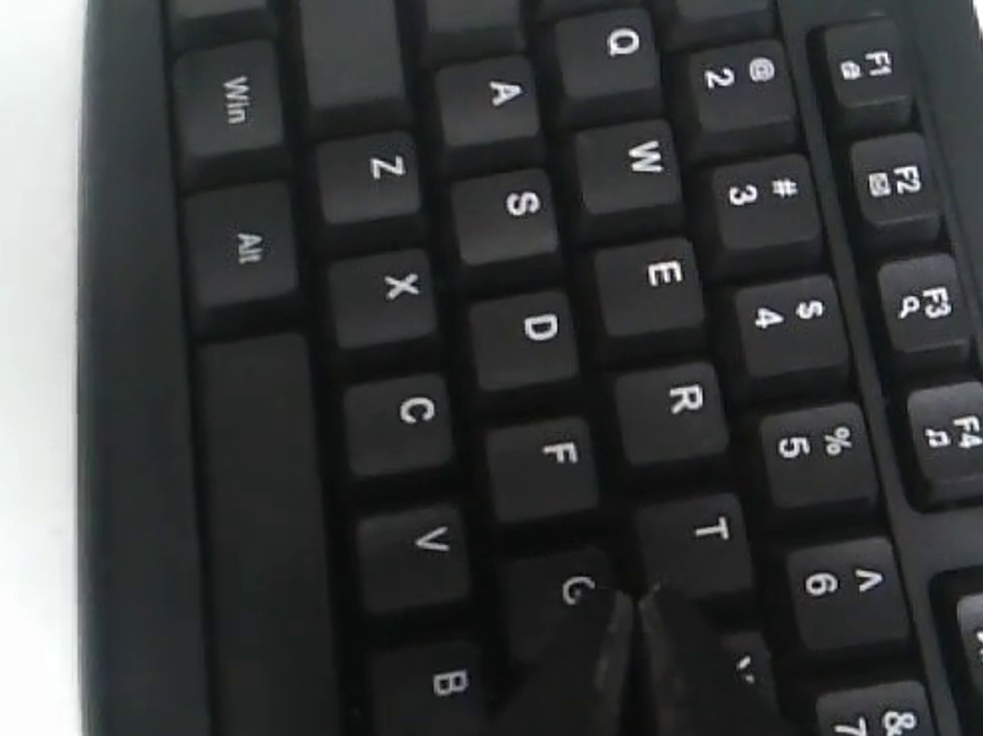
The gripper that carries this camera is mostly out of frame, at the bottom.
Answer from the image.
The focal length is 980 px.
Relative to the end effector, the keyboard at x=526, y=339 falls on the left.
The up/down offset of the keyboard at x=526, y=339 from the tool axis, in the gripper frame, is 3.8 cm up.
Counting only the direction the gripper points, the keyboard at x=526, y=339 is ahead of the jaw tips by 3.4 cm.
